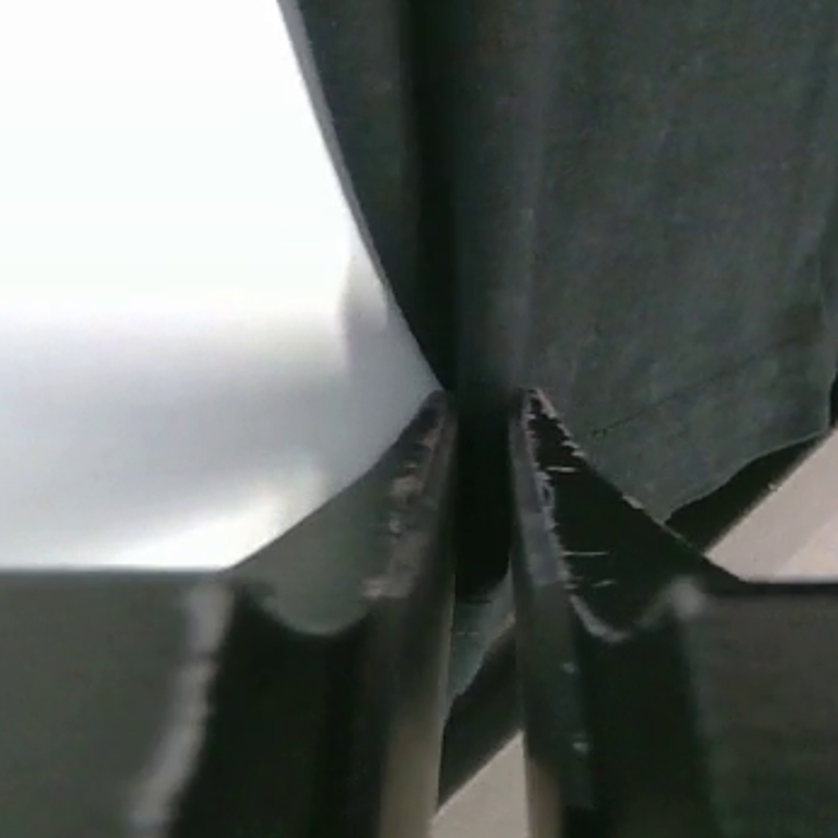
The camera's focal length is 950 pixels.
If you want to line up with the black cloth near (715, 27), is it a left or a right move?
Right

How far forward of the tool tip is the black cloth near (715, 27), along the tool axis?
Approx. 52 mm

